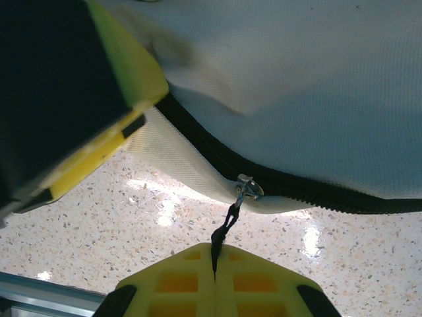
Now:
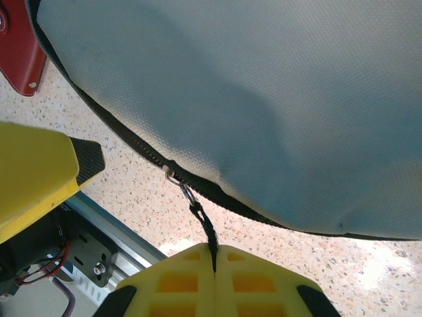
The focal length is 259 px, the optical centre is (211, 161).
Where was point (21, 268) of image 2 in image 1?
out of view
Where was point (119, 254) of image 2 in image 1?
[14, 308]
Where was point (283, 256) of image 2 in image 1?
[155, 236]
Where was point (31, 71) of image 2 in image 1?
out of view
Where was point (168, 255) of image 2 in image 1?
[62, 283]
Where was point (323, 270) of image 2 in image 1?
[188, 233]
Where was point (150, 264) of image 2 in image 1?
[49, 301]
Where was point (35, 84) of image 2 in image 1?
out of view
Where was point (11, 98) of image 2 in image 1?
out of view
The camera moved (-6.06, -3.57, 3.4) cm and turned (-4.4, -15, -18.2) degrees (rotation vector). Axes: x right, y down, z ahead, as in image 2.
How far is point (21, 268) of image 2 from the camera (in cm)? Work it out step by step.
Same point in image 1: out of view, so can't triangulate
Estimated depth ≈ 27.2 cm
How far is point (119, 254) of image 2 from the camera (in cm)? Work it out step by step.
Same point in image 1: (14, 308)
Lens distortion: small
Without the rotation = (14, 308) rotated by (4.4, 15, 18.2) degrees = (83, 217)
Disparity in y = 217 - 254 = -37 px
Pixels from centre = 217 - 161 = 56 px
Depth = (focal length * move down - pixels from centre * move ahead) / disparity = (259 * (-3.57) - 56 * 3.4) / (-37) = (-924.63 - 190.4) / (-37) = -1115.03 / (-37) = 30.1 cm
